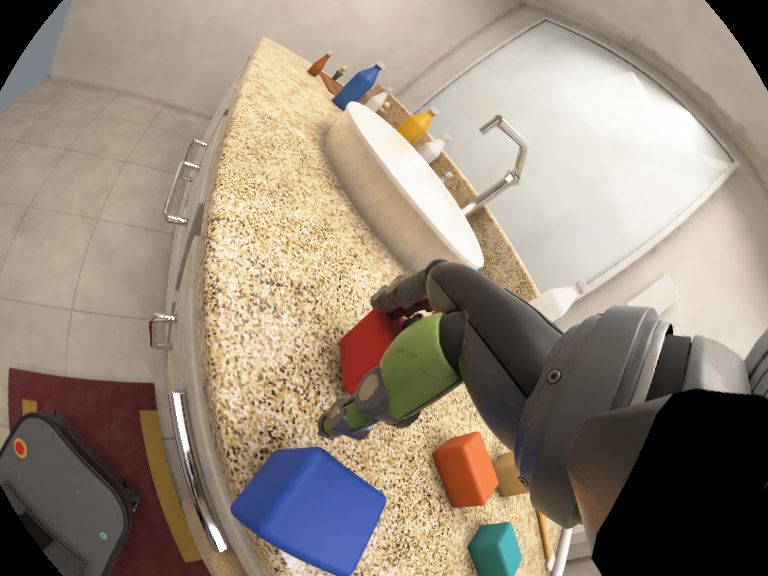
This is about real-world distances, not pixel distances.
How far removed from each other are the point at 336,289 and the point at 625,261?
1.197 m

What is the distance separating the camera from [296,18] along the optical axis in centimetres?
102.4

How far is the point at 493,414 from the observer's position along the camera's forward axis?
6.2 centimetres

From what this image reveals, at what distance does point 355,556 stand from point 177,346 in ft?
1.284

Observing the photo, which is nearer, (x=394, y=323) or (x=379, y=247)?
(x=394, y=323)

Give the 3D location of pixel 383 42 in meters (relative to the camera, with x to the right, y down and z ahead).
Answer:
(-0.004, -1.921, 1.390)

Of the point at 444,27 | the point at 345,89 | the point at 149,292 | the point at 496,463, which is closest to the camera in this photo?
the point at 496,463

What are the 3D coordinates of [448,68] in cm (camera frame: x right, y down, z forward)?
(53.3, -181.4, 156.3)

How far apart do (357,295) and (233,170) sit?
210mm

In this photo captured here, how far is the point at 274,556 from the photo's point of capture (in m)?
0.091

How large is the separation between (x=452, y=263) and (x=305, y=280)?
16.7cm

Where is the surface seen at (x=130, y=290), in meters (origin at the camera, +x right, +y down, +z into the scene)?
(-1.003, 0.010, 0.680)

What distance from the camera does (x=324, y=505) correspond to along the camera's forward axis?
9.2cm

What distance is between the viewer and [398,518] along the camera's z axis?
16.7 centimetres

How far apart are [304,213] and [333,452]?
264 millimetres

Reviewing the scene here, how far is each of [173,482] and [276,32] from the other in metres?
2.506

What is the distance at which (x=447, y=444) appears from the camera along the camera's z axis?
0.246 m

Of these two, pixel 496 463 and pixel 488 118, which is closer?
pixel 496 463

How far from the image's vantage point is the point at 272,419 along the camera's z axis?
6.05 inches

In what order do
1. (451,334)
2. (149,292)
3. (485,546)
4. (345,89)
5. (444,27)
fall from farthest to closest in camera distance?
(444,27) > (149,292) > (345,89) > (485,546) > (451,334)

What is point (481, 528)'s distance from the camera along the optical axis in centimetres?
20.8

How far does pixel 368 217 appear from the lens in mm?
400

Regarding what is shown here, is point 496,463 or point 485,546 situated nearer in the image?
point 485,546
